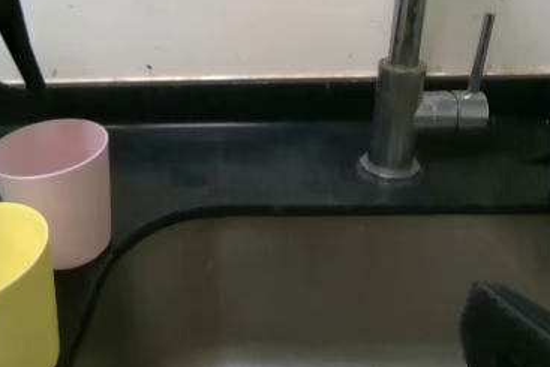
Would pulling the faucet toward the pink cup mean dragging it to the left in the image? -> yes
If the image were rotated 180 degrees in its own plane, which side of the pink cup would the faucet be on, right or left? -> left
